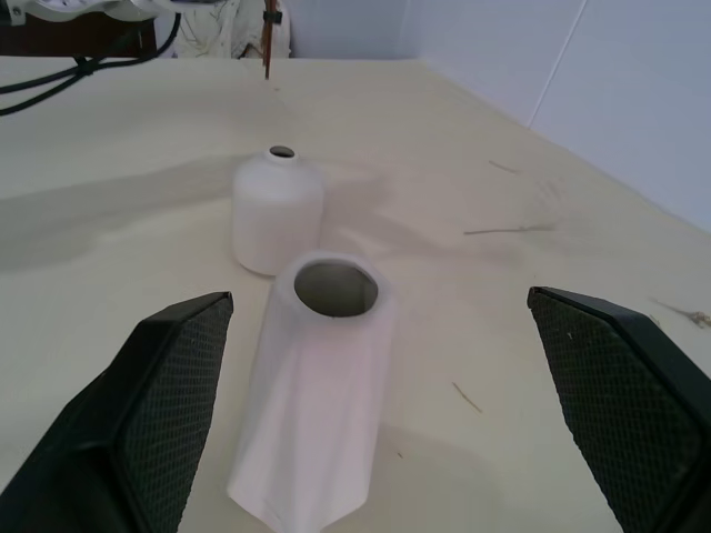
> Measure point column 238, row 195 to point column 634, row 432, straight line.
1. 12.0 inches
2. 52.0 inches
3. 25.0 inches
1
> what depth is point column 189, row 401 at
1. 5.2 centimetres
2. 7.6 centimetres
2
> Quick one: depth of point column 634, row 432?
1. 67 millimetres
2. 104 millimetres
1
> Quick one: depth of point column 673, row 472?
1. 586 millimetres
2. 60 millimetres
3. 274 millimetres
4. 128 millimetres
2
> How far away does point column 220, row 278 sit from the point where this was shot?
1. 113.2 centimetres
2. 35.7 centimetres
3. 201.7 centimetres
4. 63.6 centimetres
2
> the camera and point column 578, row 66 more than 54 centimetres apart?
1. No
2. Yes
2
